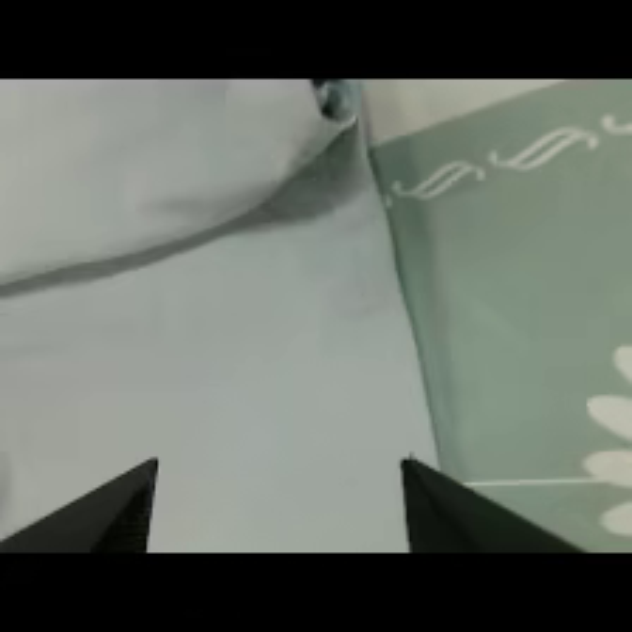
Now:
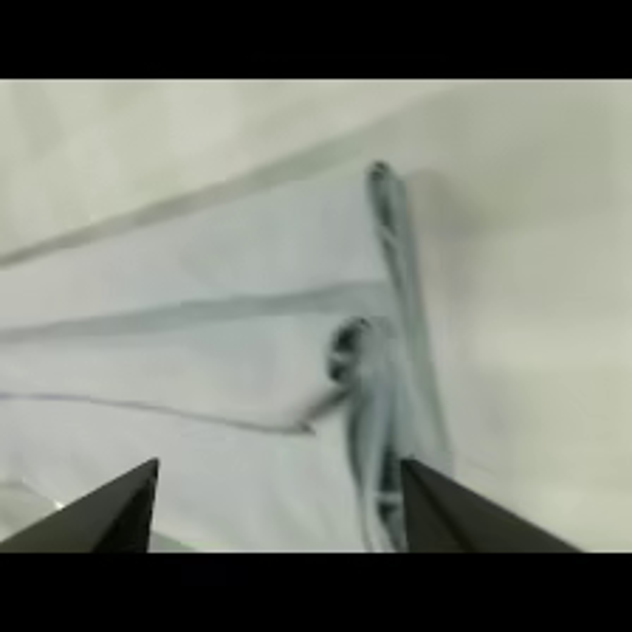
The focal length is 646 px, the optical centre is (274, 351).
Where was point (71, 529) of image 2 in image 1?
on the gripper
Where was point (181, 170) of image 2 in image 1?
out of view
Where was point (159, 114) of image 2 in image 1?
out of view
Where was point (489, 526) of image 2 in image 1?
on the gripper
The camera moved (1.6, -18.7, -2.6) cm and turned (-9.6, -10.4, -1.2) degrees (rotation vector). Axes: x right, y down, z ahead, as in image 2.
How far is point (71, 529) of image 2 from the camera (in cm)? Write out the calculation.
Same point in image 1: it moves with the camera, so can't triangulate
Depth ≈ 14.1 cm
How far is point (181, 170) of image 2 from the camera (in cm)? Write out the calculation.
Same point in image 1: out of view, so can't triangulate
Depth ≈ 26.7 cm
